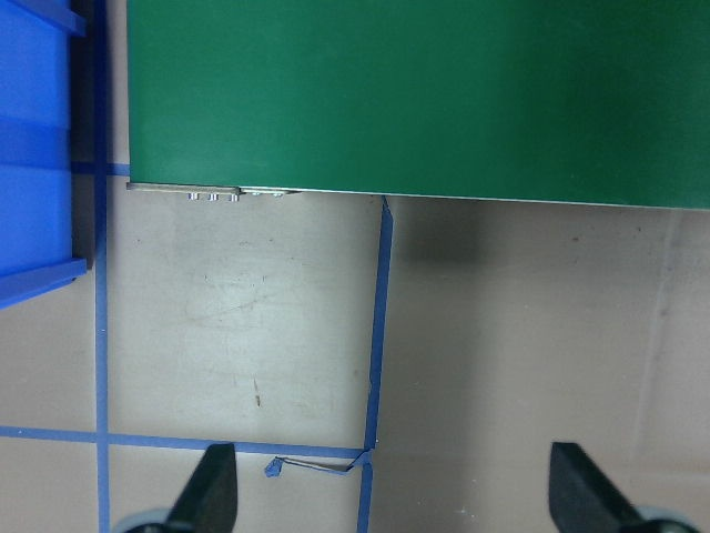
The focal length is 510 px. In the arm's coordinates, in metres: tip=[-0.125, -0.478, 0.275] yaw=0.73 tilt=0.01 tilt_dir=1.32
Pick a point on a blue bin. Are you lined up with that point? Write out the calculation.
Blue bin: at (38, 263)
Going straight down, the gripper lands at: (372, 299)
Gap right in the image ≈ -0.249 m
Gap up in the image ≈ 0.043 m
Image right, in the arm's axes = (cos(yaw), sin(yaw)) = (cos(0.73), sin(0.73)) = (0.745, 0.667)
Image up, in the arm's axes = (-sin(yaw), cos(yaw)) = (-0.667, 0.745)
Move = gap right × image right + gap up × image up = -0.249 × (0.745, 0.667) + 0.043 × (-0.667, 0.745) = (-0.214, -0.134) m
New position = tip + move = (-0.125, -0.478) + (-0.214, -0.134) = (-0.339, -0.612) m
Length of the move = √((-0.214)² + (-0.134)²) = 0.252 m
Lined up (within 0.02 m)? 0.252 ≥ 0.02, so no
